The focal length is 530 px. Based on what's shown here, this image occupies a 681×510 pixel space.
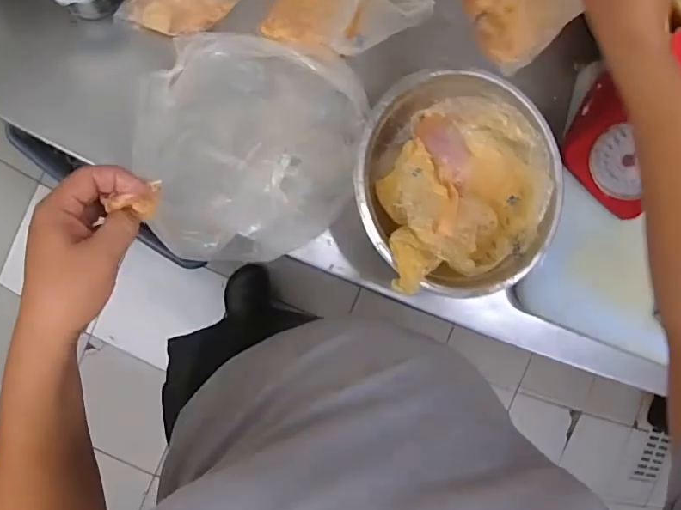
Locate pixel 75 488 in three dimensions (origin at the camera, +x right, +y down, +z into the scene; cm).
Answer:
(-19.5, 18.6, 33.9)

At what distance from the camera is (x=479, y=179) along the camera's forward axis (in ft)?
1.960

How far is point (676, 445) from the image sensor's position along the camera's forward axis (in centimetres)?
28.8

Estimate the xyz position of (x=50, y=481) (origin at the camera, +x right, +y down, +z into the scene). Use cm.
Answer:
(-20.4, 17.4, 31.8)

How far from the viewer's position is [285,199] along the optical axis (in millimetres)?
501

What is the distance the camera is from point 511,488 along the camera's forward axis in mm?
286

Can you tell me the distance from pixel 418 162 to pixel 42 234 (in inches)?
14.02

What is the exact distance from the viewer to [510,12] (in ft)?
1.388

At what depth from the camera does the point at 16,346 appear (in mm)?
316

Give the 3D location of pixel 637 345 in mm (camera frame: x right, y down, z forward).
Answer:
(403, 138, 640)

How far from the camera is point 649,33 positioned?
0.940 feet

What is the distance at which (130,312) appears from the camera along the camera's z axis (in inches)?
55.72

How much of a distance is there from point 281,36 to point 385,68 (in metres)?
0.126

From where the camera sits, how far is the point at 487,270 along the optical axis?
53.6cm

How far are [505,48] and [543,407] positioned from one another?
1500mm
